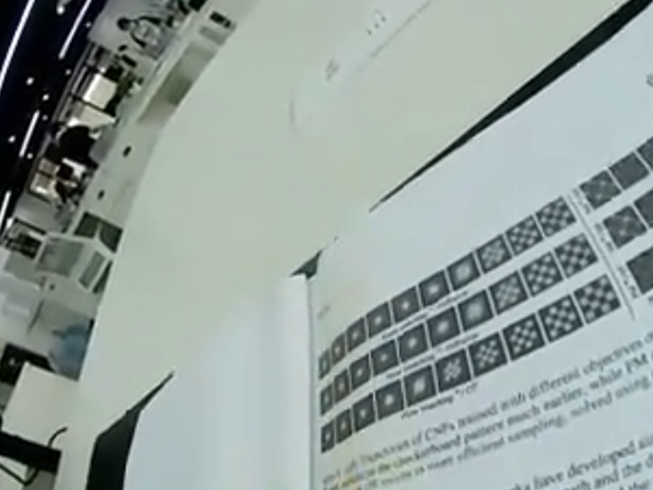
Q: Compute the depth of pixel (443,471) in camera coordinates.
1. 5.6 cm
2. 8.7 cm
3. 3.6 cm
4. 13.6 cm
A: 2
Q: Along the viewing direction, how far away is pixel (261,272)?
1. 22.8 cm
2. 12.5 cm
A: 1
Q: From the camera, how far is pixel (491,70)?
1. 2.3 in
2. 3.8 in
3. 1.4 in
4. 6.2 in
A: 4
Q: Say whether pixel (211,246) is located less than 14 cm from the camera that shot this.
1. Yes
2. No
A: 2
